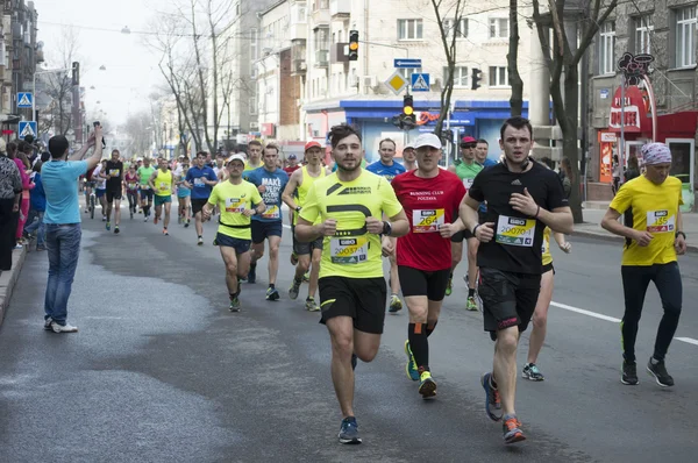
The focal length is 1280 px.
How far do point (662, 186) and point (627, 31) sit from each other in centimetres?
3214

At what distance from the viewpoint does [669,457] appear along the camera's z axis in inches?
263

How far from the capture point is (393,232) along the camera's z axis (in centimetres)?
753

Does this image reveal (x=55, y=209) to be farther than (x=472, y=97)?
No

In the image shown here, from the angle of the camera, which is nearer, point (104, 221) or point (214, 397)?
point (214, 397)

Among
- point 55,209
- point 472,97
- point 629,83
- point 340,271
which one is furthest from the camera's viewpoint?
point 472,97

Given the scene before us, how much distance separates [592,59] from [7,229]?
1229 inches

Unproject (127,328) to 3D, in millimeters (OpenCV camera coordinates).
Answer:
(-2121, 930, 12289)

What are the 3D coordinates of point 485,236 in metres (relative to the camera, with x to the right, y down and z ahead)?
(0.78, 0.03, 7.30)

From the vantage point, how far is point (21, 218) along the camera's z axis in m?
20.6

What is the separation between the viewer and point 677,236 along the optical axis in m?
9.09

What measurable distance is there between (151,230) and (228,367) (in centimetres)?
2073

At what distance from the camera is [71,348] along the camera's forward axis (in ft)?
36.0

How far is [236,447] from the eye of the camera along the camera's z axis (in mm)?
6996

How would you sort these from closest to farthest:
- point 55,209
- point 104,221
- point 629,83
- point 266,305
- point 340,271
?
1. point 340,271
2. point 55,209
3. point 266,305
4. point 629,83
5. point 104,221

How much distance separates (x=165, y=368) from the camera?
387 inches

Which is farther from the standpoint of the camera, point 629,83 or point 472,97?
point 472,97

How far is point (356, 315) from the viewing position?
737 centimetres

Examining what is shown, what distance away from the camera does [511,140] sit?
7.25 metres

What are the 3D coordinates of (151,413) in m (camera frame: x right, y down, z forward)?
(-1.22, 1.13, 7.98)

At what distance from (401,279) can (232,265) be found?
4934 mm

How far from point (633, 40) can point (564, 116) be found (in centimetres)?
985

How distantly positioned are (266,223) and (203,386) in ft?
20.2
